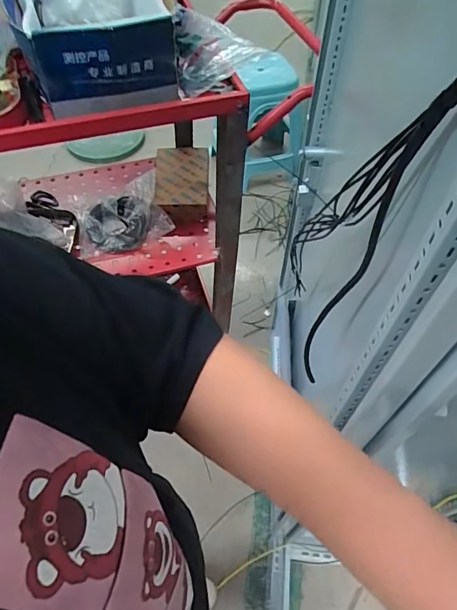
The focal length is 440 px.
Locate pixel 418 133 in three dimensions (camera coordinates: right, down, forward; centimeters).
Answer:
(13.1, -11.8, 30.1)

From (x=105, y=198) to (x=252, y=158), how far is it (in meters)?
1.017

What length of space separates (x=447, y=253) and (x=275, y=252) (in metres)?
1.494

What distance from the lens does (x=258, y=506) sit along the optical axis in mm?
1224

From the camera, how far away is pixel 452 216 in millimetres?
244

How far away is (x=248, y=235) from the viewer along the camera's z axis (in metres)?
1.782

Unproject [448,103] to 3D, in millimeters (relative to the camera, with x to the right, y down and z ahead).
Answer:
(138, -126, 273)

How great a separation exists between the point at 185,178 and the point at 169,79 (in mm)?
381

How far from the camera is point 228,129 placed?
0.738 m

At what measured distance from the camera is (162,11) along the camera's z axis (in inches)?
23.47

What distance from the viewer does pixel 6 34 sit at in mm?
681

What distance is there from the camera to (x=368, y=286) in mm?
439

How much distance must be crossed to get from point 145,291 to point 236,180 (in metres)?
0.547

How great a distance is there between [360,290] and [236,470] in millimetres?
240

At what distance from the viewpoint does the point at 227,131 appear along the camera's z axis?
2.431ft

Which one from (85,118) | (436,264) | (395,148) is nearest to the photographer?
(436,264)

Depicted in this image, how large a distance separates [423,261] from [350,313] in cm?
21.4

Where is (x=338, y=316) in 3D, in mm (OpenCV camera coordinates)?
(125, 13, 495)

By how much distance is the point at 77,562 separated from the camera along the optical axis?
0.578ft

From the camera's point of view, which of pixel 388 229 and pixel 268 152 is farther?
pixel 268 152

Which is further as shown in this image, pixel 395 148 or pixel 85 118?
pixel 85 118

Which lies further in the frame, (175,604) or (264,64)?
(264,64)

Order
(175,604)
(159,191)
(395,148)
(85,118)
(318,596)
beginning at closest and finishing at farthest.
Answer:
(175,604), (395,148), (85,118), (159,191), (318,596)
